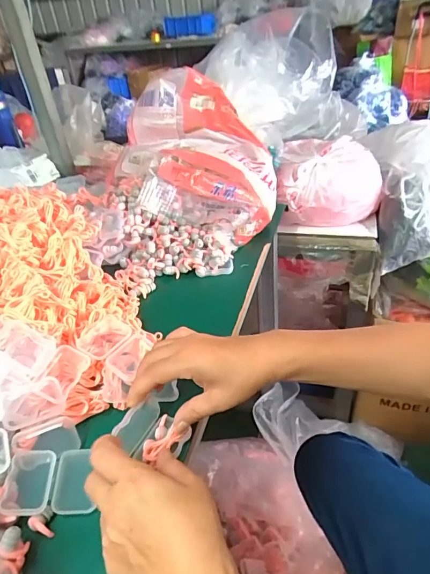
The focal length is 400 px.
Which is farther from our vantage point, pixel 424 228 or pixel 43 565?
pixel 424 228

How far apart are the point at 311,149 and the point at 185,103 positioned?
295 millimetres

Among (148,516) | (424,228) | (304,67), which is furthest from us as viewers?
(304,67)

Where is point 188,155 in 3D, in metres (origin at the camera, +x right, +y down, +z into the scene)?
(-0.042, -0.210, 0.643)

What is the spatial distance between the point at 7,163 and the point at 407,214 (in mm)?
810

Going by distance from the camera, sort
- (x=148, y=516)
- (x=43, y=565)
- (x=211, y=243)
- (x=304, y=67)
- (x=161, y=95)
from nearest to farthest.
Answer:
1. (x=148, y=516)
2. (x=43, y=565)
3. (x=211, y=243)
4. (x=161, y=95)
5. (x=304, y=67)

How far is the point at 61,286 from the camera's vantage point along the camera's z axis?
0.51 meters

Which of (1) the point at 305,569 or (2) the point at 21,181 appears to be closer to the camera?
(1) the point at 305,569

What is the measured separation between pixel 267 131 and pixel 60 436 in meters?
0.72

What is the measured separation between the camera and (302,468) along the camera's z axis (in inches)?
22.84

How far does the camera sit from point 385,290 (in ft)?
3.02

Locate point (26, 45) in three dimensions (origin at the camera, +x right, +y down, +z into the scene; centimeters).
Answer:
(-34.0, -43.5, 72.6)

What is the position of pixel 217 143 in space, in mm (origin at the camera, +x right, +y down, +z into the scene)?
(5, -257, 724)

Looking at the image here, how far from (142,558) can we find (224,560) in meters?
0.05

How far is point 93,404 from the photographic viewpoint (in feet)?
1.31

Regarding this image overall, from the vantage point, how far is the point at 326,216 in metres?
0.79

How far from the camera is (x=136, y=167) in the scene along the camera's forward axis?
2.215 feet

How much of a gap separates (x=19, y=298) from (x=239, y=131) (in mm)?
467

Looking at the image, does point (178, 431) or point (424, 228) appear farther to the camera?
point (424, 228)

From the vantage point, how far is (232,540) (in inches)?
29.88

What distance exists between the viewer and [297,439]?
958 millimetres

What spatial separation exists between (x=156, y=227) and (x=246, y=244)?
0.15m

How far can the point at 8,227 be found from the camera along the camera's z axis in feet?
1.79
